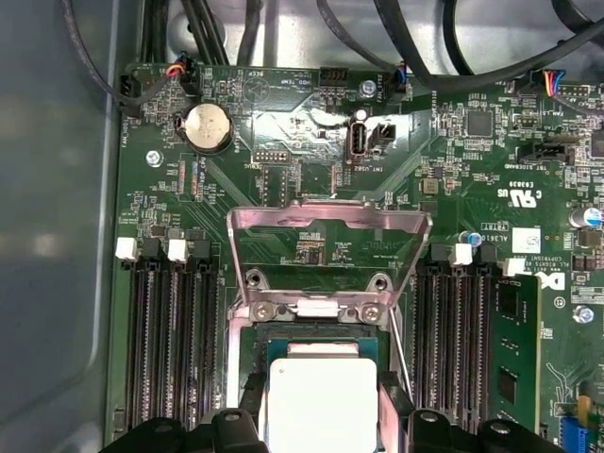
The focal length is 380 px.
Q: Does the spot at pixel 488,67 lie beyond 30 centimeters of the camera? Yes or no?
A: No.
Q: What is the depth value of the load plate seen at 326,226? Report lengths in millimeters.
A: About 168 millimeters.
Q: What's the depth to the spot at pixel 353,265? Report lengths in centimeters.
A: About 16.7 centimeters.
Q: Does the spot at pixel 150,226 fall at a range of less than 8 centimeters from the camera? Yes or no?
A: No.
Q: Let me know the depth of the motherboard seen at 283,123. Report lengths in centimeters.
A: About 16.9 centimeters.
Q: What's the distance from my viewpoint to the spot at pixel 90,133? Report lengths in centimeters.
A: About 14.6 centimeters.
